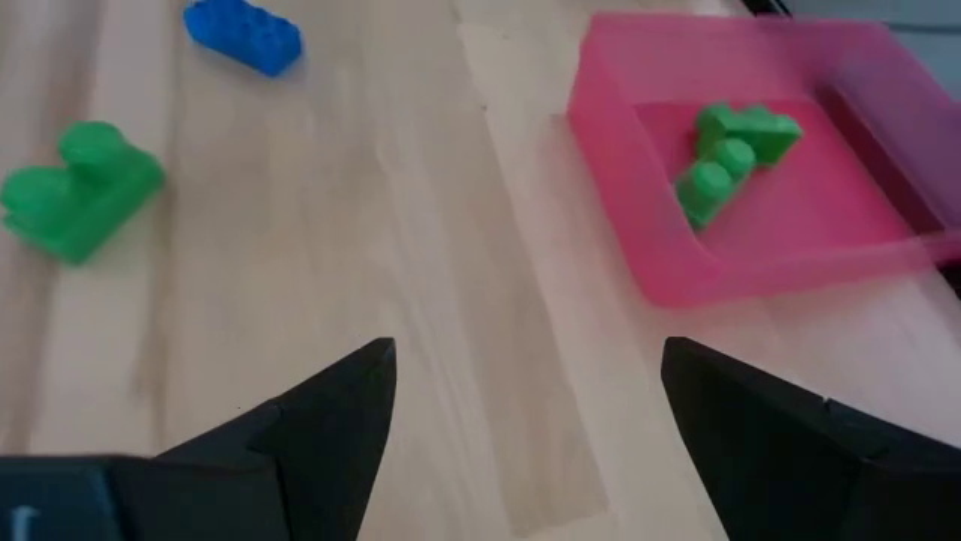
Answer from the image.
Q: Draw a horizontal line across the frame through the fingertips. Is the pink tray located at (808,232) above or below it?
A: above
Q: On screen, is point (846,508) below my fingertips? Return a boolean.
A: true
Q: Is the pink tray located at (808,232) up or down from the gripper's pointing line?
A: down
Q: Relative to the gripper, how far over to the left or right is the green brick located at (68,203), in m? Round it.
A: left: 0.19 m
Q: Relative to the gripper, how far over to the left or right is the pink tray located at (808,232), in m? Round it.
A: right: 0.21 m
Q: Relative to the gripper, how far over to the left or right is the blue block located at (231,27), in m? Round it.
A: left: 0.16 m
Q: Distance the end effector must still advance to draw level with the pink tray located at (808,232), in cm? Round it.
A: ~22 cm
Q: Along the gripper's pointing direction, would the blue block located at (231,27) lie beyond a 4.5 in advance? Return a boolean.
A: true
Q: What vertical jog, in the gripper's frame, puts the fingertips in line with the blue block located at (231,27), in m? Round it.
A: up: 0.09 m
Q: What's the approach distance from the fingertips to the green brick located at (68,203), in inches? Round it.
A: ~4 in
